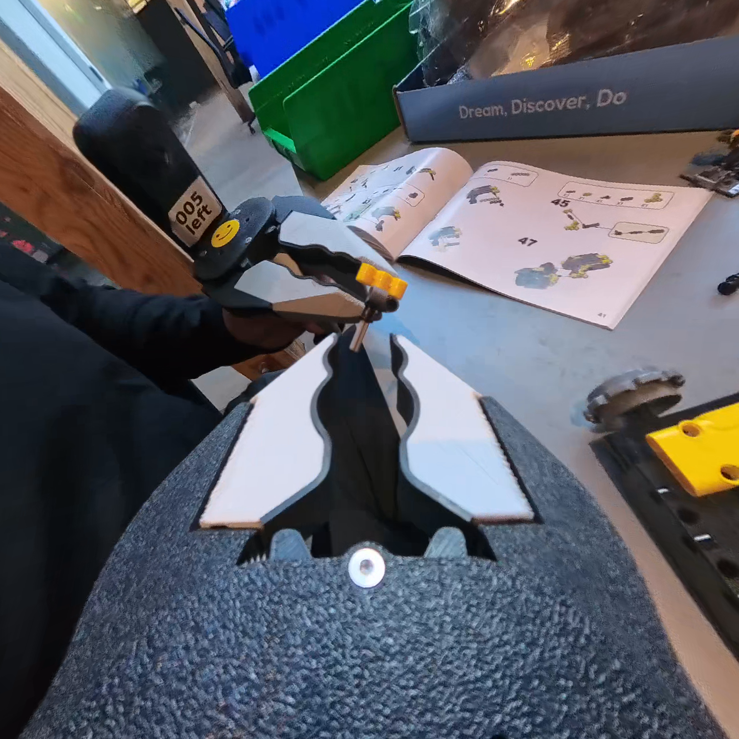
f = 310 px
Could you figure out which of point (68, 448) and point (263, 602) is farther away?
point (68, 448)
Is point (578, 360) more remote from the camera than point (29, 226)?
nope
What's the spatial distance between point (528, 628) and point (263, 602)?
approx. 1.5 inches
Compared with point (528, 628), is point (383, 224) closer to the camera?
nope
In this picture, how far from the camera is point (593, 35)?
approx. 9.9 inches
